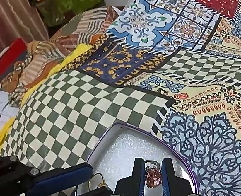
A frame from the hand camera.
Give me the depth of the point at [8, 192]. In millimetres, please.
104 millimetres
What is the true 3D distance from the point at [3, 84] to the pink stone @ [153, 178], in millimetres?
888 millimetres
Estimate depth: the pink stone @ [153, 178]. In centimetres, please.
12.8 centimetres
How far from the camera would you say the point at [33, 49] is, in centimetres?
87.3 centimetres
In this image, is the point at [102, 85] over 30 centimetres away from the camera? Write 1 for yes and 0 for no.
0
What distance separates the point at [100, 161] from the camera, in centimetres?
16.1 centimetres
